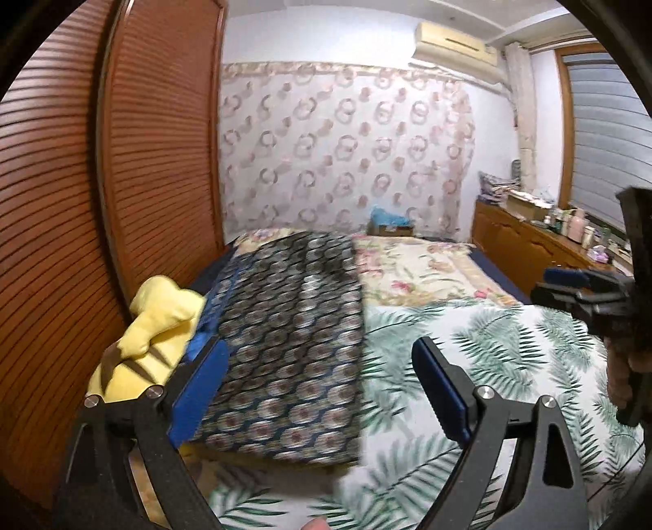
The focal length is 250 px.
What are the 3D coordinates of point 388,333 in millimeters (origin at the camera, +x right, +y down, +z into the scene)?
(93, 80, 326)

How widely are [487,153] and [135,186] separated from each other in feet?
8.477

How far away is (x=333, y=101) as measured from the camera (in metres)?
1.677

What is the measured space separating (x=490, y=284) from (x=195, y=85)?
1595 mm

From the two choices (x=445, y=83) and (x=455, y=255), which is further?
(x=445, y=83)

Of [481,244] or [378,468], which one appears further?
[481,244]

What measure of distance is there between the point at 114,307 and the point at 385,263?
1099 millimetres

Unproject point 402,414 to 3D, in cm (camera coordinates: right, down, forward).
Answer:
(8.3, 14.0, 21.4)

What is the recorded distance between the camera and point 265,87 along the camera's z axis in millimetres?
1612

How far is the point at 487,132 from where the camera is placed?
1.675 m

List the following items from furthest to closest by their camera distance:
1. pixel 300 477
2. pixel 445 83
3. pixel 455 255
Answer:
pixel 445 83 → pixel 455 255 → pixel 300 477

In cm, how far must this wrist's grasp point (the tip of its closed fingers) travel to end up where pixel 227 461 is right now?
15.3

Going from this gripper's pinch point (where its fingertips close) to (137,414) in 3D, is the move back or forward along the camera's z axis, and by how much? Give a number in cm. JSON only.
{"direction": "back", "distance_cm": 7.4}

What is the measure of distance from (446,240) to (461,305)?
1979mm

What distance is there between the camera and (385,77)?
5.080 ft

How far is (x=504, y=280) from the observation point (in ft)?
3.483

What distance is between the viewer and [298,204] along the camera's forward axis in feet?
6.742

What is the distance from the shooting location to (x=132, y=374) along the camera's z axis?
313mm

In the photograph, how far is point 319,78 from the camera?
1.581m

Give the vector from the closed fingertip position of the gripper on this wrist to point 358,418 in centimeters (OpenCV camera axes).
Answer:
(3.2, 8.2, 4.9)

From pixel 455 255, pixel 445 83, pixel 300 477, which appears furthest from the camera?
pixel 445 83

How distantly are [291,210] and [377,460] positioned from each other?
2054 millimetres

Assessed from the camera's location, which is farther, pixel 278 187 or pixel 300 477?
pixel 278 187

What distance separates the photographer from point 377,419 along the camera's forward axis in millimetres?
211

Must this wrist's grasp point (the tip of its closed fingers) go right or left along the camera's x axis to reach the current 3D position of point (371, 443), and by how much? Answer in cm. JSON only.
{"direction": "right", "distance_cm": 4.8}

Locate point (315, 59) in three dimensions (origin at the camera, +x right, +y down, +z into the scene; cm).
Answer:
(-3.6, -176.2, 150.1)

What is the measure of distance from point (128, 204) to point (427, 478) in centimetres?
80.3
